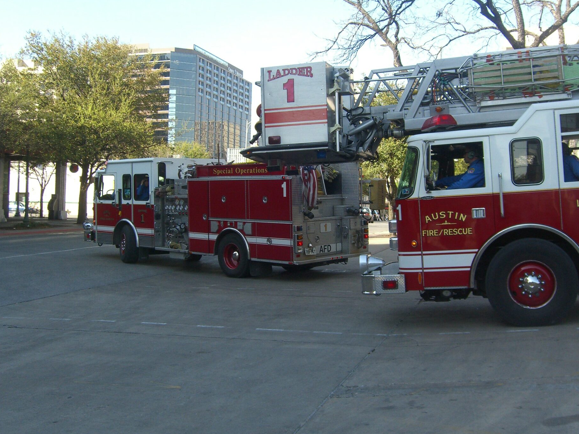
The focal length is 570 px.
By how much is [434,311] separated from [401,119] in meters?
2.94

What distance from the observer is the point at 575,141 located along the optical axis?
22.5 feet

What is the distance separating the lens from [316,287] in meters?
11.6

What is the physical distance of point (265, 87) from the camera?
9.48 meters

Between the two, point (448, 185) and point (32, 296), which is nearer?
point (448, 185)

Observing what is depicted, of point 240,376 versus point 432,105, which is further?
point 432,105

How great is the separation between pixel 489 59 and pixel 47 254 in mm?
14181

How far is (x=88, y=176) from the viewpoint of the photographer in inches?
1283

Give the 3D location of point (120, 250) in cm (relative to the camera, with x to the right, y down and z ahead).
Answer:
(-471, 93, 1608)

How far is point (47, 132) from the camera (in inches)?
1143

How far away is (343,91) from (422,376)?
509 centimetres

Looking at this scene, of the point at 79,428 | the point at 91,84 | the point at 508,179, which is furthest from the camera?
the point at 91,84

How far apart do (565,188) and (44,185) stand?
106 feet

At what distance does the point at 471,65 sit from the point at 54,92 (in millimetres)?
29665

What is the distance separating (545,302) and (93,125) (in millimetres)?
26910

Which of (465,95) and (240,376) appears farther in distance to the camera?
(465,95)

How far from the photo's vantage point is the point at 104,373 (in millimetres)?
6085

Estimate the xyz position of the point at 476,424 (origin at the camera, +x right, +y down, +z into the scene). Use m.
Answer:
(1.37, 1.52, 4.22)

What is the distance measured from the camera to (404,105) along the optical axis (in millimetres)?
8626

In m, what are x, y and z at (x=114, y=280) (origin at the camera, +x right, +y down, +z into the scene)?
(-3.89, 1.42, 12.84)

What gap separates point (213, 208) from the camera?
13.3 metres

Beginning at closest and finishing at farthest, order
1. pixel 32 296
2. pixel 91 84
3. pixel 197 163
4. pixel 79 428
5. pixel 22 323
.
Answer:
pixel 79 428, pixel 22 323, pixel 32 296, pixel 197 163, pixel 91 84

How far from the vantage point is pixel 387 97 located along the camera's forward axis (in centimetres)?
1112
